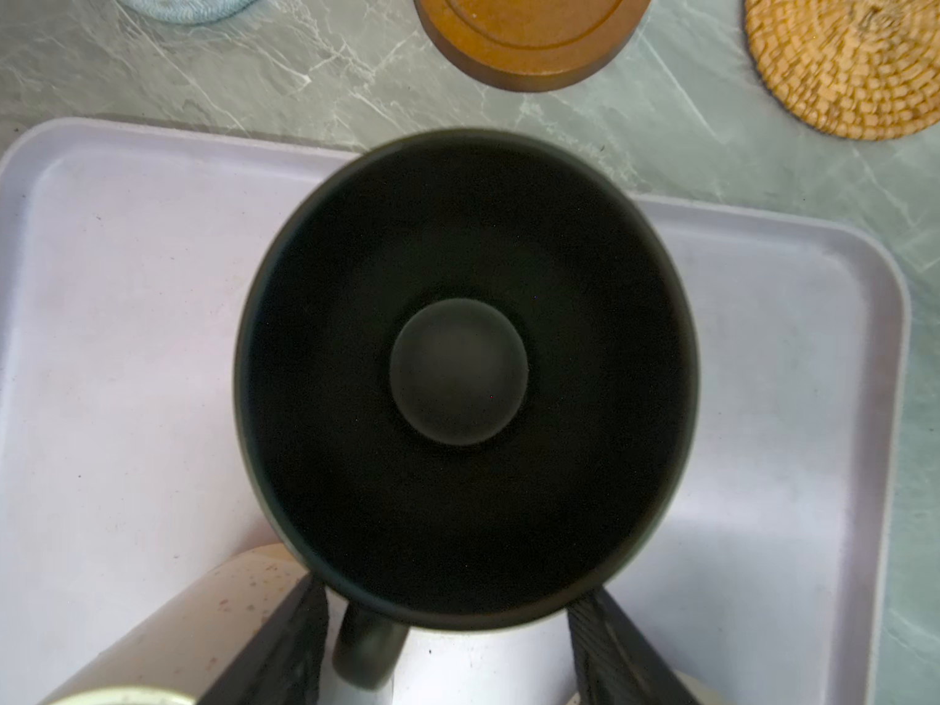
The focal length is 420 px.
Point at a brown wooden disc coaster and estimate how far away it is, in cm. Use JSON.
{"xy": [520, 44], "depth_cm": 17.8}
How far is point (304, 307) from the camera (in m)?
0.10
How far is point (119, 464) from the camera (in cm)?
18.1
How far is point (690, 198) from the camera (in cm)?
18.4
